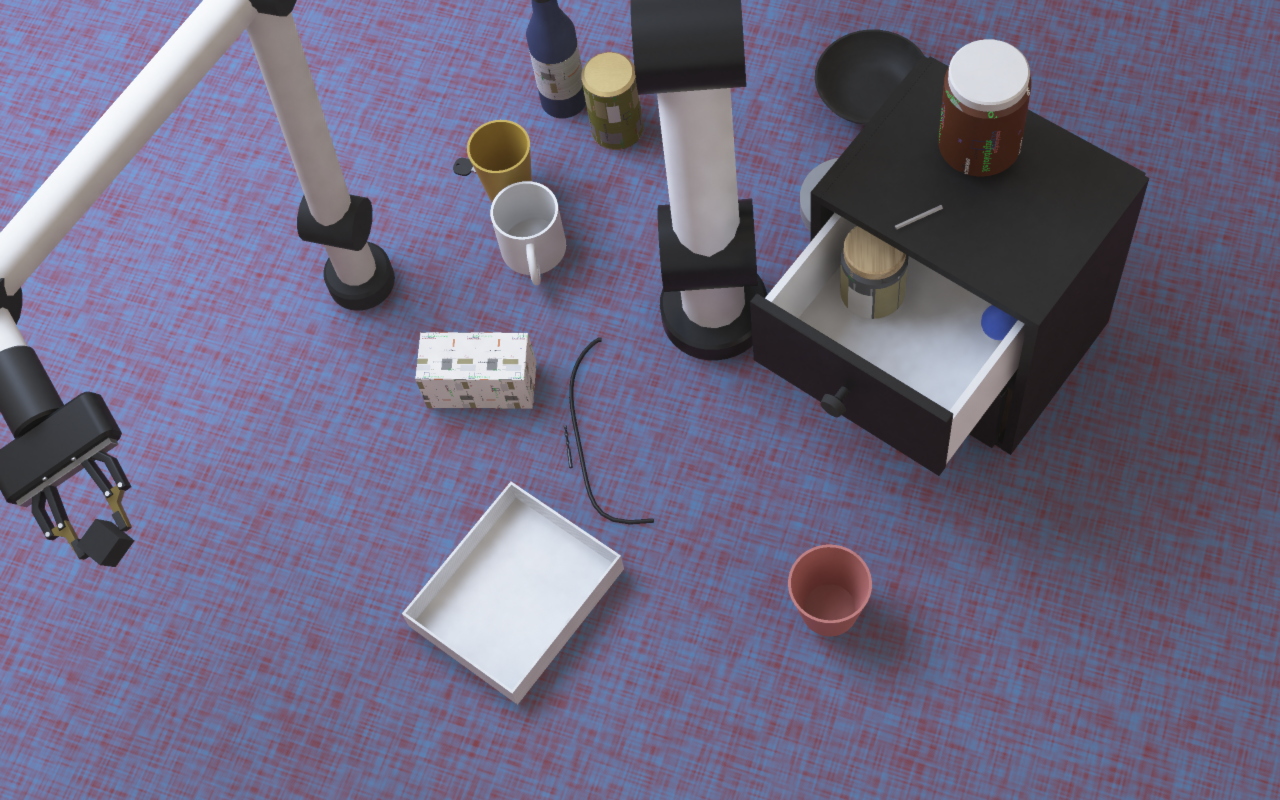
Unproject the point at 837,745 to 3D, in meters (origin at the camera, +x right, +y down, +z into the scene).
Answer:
(0.210, 0.368, 2.035)

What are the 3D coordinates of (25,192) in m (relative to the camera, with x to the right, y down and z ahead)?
(-0.785, -0.265, 2.441)

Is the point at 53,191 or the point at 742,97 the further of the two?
the point at 742,97

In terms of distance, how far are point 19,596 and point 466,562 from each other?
518 mm

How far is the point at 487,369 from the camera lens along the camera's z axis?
2185mm

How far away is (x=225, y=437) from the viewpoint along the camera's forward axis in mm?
2260

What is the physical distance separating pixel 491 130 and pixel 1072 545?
84.1 cm

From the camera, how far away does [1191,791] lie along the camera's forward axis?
198.3 centimetres

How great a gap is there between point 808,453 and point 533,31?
60.5cm

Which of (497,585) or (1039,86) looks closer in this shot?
(497,585)

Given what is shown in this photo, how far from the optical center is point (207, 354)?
2.313 metres

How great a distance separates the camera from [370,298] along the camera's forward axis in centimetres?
229.9

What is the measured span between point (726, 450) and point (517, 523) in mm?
254

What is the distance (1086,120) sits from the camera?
2.356m

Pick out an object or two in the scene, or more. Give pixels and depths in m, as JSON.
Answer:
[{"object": "key", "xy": [463, 167], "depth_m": 2.398}, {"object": "mug", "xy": [528, 228], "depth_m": 2.349}]

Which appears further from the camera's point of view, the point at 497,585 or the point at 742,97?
the point at 742,97

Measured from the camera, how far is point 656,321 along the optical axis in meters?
2.281

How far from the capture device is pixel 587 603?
6.890ft
